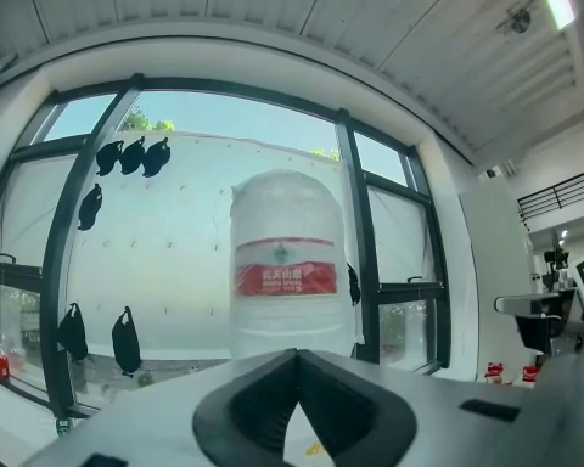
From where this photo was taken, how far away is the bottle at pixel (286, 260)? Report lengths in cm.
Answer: Close to 30.9 cm.
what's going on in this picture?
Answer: a gripper is pointed at a big clear plastic water jug with a red label, standing in front of a large dark-framed window with black bag-like things hanging by it.
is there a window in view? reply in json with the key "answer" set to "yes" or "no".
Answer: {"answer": "yes"}
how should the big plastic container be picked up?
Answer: by the neck or with two hands, without squeezing hard
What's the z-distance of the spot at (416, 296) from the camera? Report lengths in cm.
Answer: 114.8 cm or so.
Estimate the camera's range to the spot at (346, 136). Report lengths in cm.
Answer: 139.3 cm, roughly.
